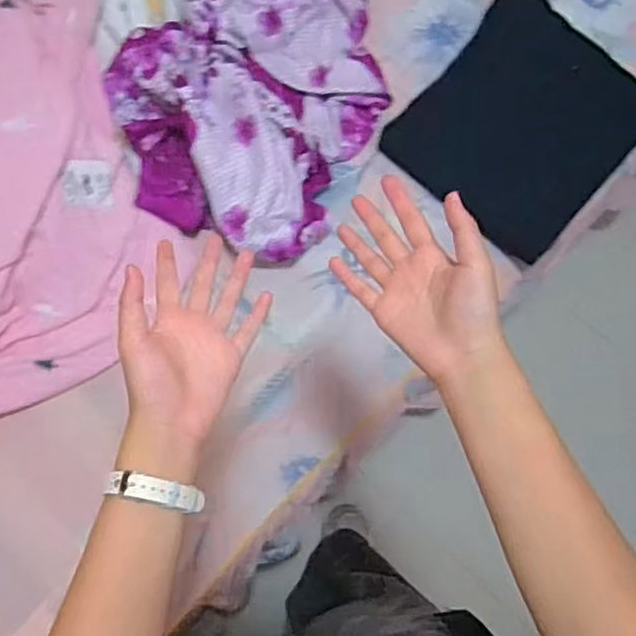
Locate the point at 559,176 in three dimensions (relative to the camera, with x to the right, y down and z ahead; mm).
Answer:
(363, -219, 1040)

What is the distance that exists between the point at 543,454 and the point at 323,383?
608 millimetres

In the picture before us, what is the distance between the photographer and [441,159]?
3.495 feet

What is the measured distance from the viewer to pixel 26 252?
2.904ft

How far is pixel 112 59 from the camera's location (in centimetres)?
97.0

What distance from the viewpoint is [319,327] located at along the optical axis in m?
0.990

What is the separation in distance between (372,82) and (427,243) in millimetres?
685

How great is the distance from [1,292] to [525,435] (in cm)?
76.0

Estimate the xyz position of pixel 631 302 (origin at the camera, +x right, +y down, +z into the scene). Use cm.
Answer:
(72.0, -3.6, 159.2)

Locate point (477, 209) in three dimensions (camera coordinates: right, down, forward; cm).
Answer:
(24.6, -17.4, 106.1)

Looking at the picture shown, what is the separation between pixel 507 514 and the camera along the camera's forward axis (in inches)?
15.78

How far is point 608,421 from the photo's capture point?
5.908 feet

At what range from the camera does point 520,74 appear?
106.9 centimetres

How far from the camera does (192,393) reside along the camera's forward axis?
41.5 centimetres

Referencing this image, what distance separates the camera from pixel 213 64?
0.950m

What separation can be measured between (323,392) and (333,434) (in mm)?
65

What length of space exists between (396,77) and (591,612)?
0.917m
